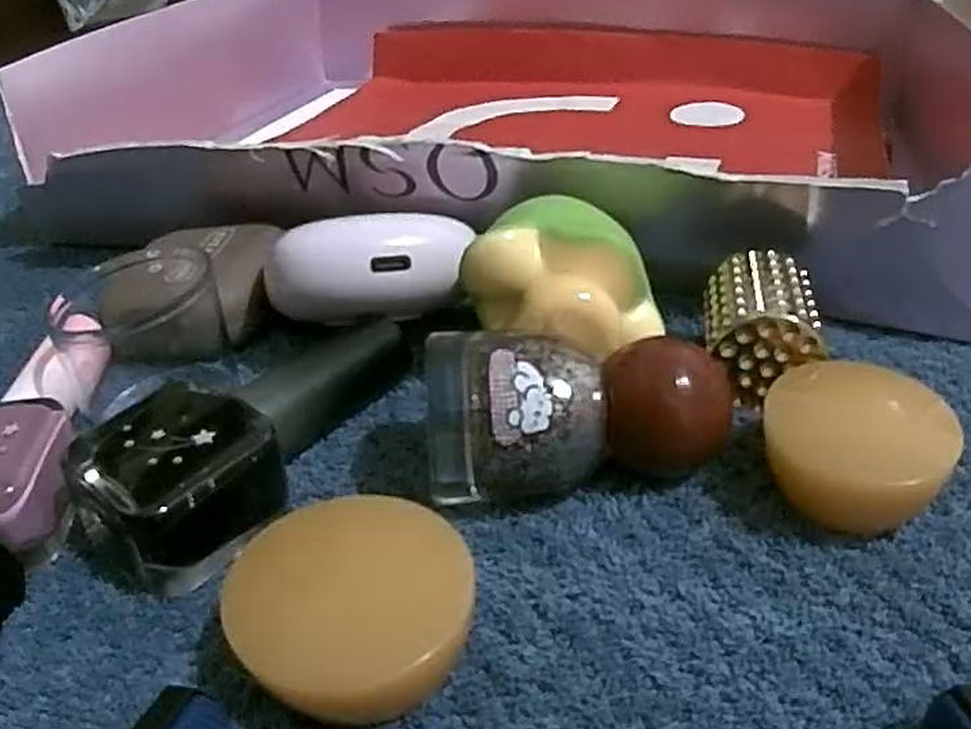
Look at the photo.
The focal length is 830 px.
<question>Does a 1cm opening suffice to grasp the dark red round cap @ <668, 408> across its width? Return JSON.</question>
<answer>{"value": false}</answer>
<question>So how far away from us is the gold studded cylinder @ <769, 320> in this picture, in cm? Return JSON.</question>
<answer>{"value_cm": 16.1}</answer>
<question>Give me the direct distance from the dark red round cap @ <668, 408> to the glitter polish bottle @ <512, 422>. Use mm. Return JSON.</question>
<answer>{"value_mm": 29}</answer>
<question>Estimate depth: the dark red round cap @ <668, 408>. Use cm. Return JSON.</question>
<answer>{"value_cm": 14.7}</answer>
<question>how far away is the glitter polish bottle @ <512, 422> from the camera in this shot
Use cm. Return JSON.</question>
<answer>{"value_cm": 13.7}</answer>
